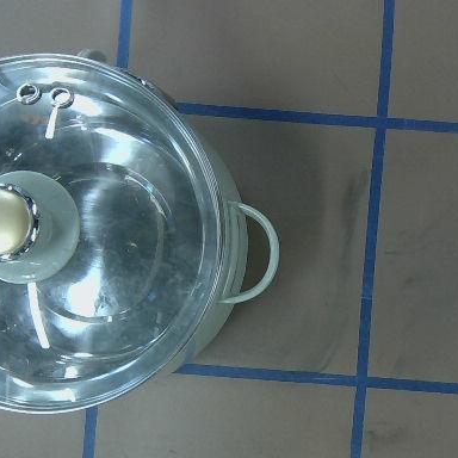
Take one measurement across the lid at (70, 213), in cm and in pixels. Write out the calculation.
True size ~ 23.8 cm
Opposite edges: (70, 56), (70, 409)
Size in pixels = 409 - 56 = 353 px
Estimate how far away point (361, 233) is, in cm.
50.3
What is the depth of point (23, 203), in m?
0.311
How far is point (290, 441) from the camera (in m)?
0.503
